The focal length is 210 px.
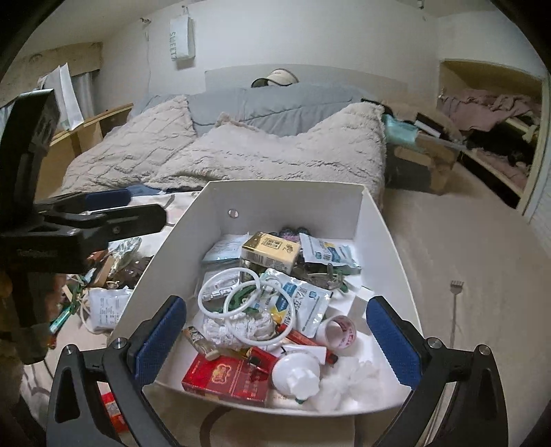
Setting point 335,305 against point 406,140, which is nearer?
point 335,305

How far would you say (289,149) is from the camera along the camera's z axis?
432 mm

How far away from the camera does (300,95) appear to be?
692mm

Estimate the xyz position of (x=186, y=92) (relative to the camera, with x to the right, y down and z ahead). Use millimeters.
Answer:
(-490, -781, 891)

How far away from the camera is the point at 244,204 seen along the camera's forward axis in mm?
335

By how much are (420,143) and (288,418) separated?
0.651 meters

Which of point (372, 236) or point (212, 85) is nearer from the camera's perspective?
point (372, 236)

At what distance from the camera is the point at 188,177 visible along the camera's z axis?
0.482 metres

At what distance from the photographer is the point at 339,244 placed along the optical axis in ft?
1.091

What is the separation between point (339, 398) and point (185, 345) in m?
0.189

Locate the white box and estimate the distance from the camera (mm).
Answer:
(262,206), 334 mm

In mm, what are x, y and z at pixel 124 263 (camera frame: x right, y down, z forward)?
(-252, 46, 284)

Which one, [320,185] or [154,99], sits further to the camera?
[154,99]

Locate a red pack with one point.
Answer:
(227, 378)

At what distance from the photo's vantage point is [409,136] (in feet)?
1.482

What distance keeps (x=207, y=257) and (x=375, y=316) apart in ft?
0.816

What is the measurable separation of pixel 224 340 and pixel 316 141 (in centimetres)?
41.0

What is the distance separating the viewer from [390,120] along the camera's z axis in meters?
0.458

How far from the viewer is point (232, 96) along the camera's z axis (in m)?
0.730
